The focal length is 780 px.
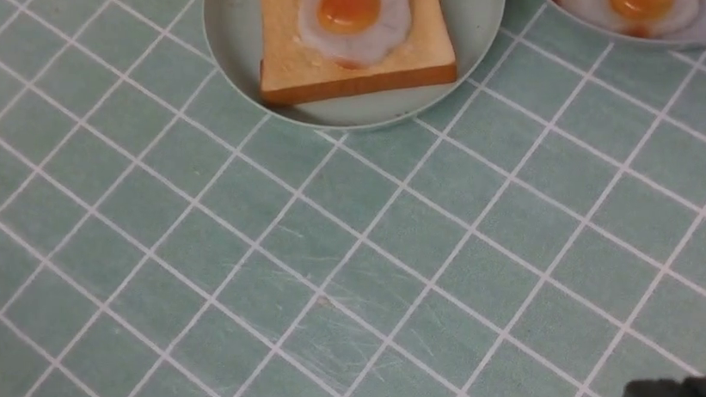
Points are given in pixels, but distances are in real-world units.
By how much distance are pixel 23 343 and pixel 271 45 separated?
0.750 ft

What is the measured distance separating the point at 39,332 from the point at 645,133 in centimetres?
36.7

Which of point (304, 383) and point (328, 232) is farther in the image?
point (328, 232)

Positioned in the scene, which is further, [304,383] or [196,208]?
[196,208]

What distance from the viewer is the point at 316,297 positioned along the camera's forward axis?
0.436 meters

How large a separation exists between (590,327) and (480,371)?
63mm

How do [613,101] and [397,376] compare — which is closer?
[397,376]

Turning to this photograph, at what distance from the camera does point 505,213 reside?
0.442 meters

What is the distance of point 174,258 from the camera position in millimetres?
457

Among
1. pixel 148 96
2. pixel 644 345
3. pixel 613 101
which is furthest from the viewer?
pixel 148 96

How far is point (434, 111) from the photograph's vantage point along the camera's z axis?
1.560ft

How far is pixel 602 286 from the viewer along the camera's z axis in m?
0.417

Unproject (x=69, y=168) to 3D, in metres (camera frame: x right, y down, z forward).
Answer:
(-0.176, -0.018, 0.491)

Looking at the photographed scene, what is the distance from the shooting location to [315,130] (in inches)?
18.92

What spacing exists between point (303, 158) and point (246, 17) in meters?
0.109

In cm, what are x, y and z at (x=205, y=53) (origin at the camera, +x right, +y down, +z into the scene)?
(-9.5, -9.3, 51.4)

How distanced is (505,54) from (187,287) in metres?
0.238

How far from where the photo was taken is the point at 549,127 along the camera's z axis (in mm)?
461

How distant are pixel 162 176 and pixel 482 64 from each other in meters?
0.208

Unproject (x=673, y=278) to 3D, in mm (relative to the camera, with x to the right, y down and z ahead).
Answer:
(172, 43, 414)

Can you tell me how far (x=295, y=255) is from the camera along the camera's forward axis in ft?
1.468

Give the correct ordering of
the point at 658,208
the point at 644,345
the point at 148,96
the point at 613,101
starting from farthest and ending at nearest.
1. the point at 148,96
2. the point at 613,101
3. the point at 658,208
4. the point at 644,345

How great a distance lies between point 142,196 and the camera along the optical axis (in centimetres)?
47.7
